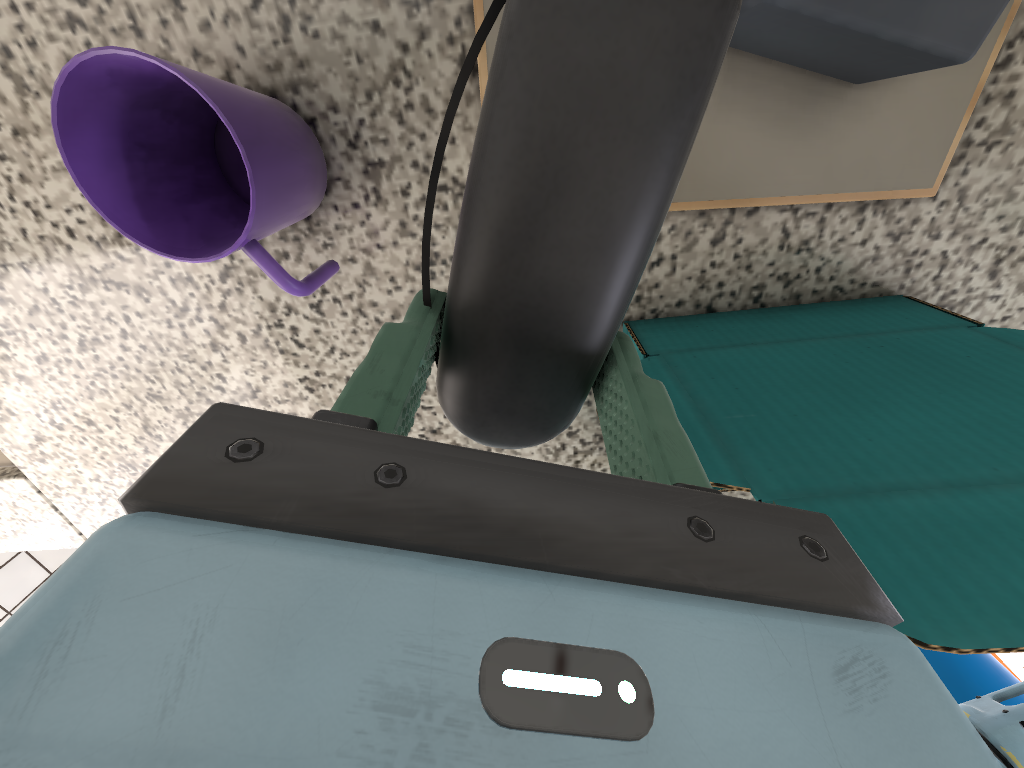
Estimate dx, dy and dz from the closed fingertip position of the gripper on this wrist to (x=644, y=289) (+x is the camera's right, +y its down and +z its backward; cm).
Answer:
(10.7, -6.0, -17.9)

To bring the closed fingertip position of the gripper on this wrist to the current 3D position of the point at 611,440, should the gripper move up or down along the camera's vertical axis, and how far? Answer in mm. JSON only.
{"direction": "down", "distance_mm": 36}

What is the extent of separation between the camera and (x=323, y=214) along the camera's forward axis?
0.30m

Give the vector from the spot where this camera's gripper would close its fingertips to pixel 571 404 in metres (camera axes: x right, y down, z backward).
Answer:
(0.017, 0.027, 0.014)

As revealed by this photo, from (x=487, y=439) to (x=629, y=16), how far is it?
0.12 metres

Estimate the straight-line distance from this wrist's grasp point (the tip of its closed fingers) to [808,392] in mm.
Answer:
183

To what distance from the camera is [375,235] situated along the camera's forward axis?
0.31m

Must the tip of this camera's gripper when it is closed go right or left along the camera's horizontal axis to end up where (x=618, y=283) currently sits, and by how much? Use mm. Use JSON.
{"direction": "right", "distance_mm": 27}

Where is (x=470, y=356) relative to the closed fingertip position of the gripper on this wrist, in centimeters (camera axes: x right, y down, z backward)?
(-1.7, 1.1, 2.8)

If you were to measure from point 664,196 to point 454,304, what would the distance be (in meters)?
0.07

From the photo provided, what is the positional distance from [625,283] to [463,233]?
0.161ft

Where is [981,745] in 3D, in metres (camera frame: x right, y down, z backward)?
(0.056, 0.043, -0.047)

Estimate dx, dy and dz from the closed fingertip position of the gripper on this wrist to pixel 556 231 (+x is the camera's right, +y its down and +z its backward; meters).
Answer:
(0.008, -0.021, 0.047)

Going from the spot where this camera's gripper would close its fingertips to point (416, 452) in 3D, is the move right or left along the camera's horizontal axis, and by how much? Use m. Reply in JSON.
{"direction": "left", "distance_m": 0.019}

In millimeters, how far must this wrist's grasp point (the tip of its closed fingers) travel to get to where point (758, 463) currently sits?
128

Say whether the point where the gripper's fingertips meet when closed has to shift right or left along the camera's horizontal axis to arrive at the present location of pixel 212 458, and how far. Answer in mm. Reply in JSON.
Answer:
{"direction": "left", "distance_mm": 45}

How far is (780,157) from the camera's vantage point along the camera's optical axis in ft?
0.89

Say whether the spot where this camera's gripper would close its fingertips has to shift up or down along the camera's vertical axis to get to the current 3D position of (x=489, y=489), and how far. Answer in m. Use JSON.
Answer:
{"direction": "down", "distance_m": 0.036}

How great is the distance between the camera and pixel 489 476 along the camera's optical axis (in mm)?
63

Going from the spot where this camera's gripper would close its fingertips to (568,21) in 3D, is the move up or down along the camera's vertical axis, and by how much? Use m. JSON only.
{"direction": "up", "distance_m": 0.059}
